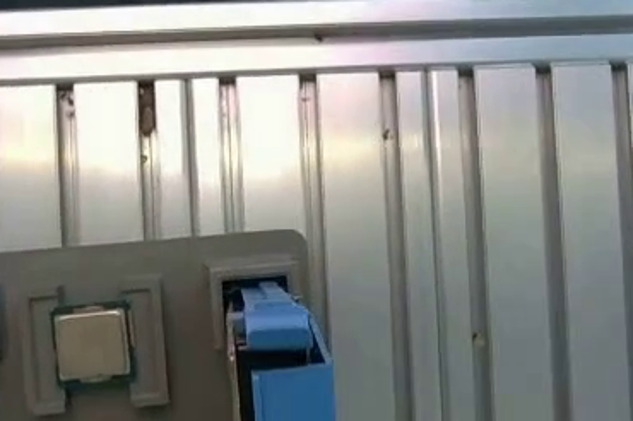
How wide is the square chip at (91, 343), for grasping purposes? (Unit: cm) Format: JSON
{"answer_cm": 3.3}

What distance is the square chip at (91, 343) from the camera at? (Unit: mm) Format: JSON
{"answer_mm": 308}

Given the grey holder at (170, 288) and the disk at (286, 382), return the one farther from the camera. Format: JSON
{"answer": "grey holder"}

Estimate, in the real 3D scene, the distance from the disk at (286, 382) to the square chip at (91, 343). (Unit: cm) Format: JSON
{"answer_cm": 15.9}

